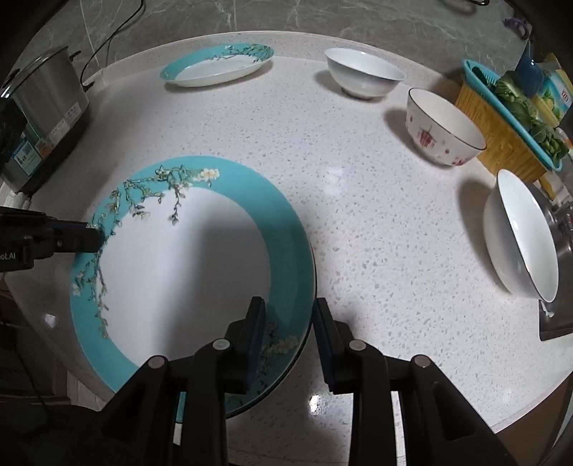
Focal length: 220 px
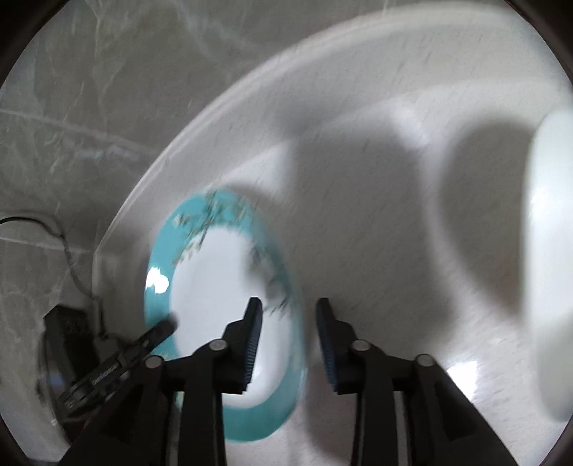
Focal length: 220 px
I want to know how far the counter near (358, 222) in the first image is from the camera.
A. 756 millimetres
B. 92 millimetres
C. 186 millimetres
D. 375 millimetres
C. 186 millimetres
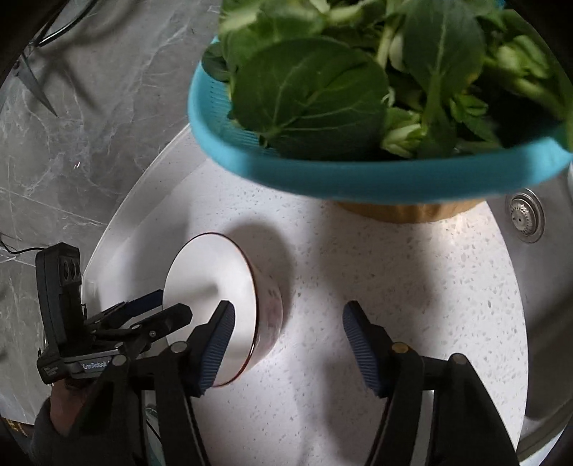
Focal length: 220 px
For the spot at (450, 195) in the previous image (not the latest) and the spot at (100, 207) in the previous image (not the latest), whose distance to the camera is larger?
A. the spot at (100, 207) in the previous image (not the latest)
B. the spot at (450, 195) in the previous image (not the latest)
A. the spot at (100, 207) in the previous image (not the latest)
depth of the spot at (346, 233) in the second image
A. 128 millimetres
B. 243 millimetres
A. 128 millimetres
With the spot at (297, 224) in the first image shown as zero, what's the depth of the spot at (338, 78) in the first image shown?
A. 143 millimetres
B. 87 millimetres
B. 87 millimetres
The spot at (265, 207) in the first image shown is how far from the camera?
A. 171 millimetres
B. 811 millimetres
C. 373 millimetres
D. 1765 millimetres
A. 171 millimetres
